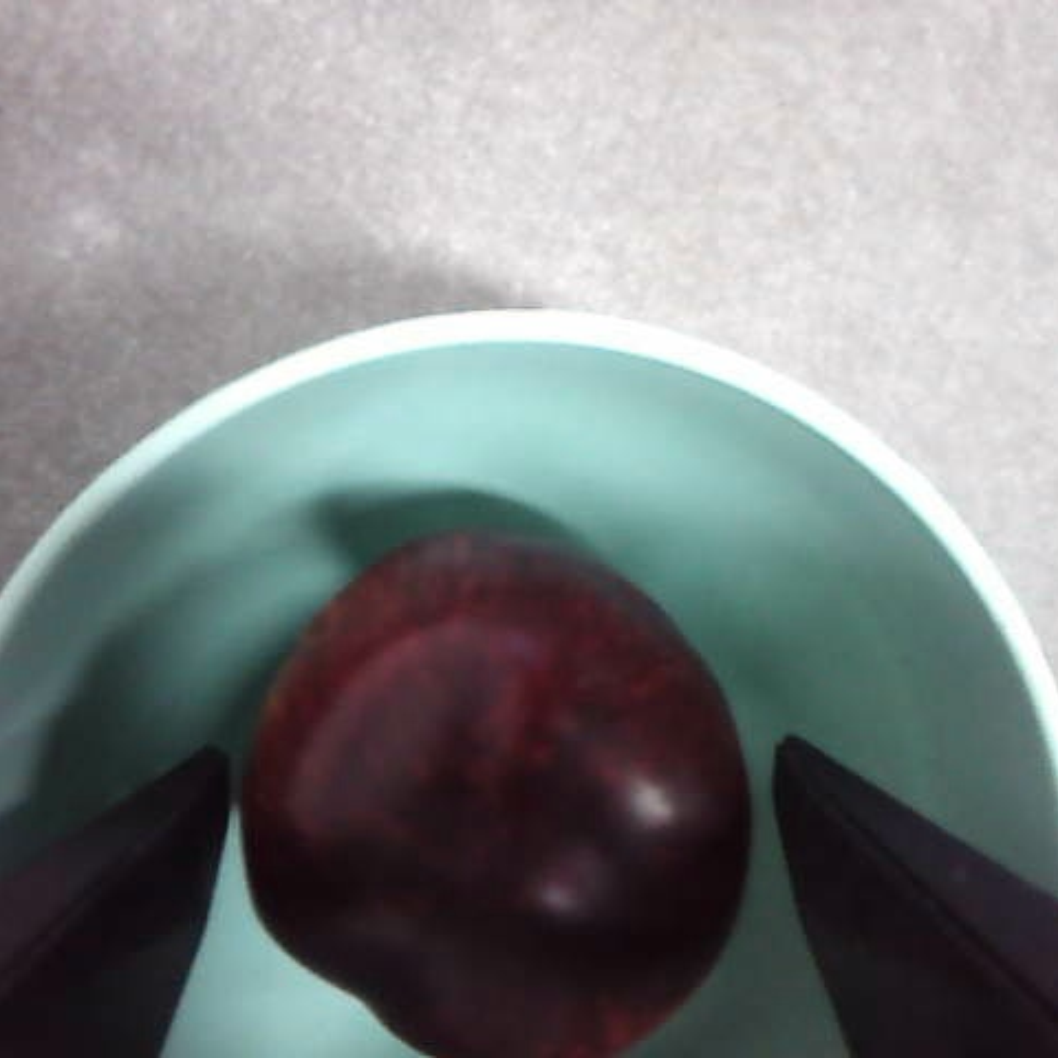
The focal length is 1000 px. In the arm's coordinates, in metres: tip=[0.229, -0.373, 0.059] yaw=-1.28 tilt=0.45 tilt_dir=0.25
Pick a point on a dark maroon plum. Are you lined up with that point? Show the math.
Dark maroon plum: at (490, 803)
Spot straight below the gripper: (514, 770)
Error right in the picture: about -0.003 m
Error up in the picture: about 0.000 m
Picture right, in the arm's axes = (cos(yaw), sin(yaw)) = (cos(-1.28), sin(-1.28)) = (0.287, -0.958)
Picture up, in the arm's axes = (-sin(yaw), cos(yaw)) = (0.958, 0.287)
Move = error right * picture right + error up * picture up = -0.003 * (0.287, -0.958) + 0.000 * (0.958, 0.287) = (-0.001, 0.003) m
New position = tip + move = (0.229, -0.373) + (-0.001, 0.003) = (0.228, -0.370) m
Length of the move = sqrt((-0.001)^2 + 0.003^2) = 0.003 m
Lined up (within 0.02 m)? 0.003 < 0.02, so yes
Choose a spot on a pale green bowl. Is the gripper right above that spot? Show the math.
Pale green bowl: at (512, 333)
Spot straight below the gripper: (514, 770)
Error right in the picture: about 0.000 m
Error up in the picture: about 0.048 m
Picture right, in the arm's axes = (cos(yaw), sin(yaw)) = (cos(-1.28), sin(-1.28)) = (0.287, -0.958)
Picture up, in the arm's axes = (-sin(yaw), cos(yaw)) = (0.958, 0.287)
Move = error right * picture right + error up * picture up = 0.000 * (0.287, -0.958) + 0.048 * (0.958, 0.287) = (0.046, 0.014) m
New position = tip + move = (0.229, -0.373) + (0.046, 0.014) = (0.275, -0.359) m
Length of the move = sqrt(0.046^2 + 0.014^2) = 0.048 m
Lined up (within 0.02 m)? 0.048 >= 0.02, so no
